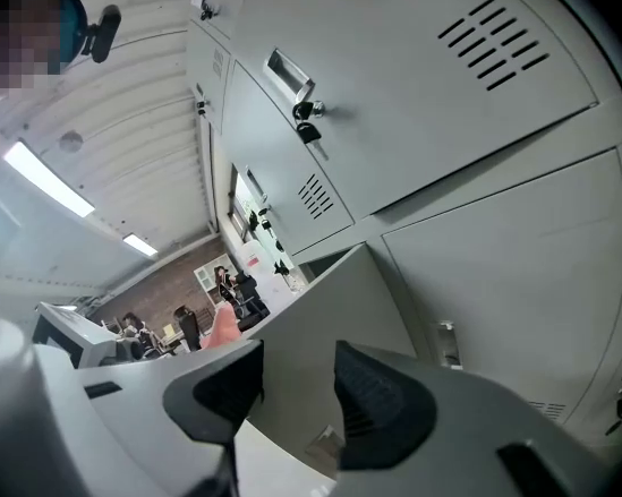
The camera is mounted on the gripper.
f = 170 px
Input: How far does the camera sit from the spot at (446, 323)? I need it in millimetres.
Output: 193 millimetres or so.
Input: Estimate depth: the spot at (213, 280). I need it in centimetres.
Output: The depth is 407.5 centimetres.
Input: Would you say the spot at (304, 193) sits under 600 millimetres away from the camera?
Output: Yes
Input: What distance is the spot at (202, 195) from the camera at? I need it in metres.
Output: Around 3.030 metres.
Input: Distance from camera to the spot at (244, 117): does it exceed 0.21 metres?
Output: Yes
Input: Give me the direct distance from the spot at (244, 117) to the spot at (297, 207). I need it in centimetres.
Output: Approximately 25.0 centimetres.
